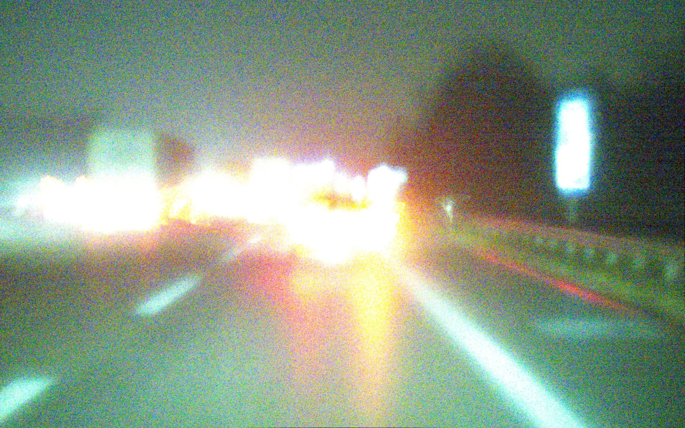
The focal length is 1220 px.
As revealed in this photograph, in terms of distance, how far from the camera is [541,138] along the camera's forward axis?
32.0 metres

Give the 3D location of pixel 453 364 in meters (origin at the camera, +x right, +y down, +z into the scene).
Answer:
(0.99, 1.34, 10.69)

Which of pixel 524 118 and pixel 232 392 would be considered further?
pixel 524 118

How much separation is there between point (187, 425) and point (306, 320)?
6.47 meters

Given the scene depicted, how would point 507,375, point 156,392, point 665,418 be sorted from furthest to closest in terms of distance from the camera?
point 507,375 → point 156,392 → point 665,418

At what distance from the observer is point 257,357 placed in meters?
11.4

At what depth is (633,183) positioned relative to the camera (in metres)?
31.7

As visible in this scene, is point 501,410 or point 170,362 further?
point 170,362

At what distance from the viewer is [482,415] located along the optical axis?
850 cm

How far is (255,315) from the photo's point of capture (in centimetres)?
1490

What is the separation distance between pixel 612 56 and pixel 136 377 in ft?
78.7

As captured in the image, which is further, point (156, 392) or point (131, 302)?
point (131, 302)

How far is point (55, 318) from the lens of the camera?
14.4 meters

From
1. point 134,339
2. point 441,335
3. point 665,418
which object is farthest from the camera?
point 441,335

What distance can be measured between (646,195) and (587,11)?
4.95 metres

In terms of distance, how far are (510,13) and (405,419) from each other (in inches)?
975

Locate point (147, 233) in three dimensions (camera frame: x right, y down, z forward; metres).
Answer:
(-7.44, 0.93, 47.17)

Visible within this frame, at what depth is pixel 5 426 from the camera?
793cm

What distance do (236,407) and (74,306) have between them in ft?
25.1

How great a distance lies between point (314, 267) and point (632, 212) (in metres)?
12.2

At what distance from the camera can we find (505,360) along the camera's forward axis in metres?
11.2

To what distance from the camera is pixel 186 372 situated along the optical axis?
10293 millimetres

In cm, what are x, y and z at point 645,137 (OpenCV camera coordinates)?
(789, -184, 3156)
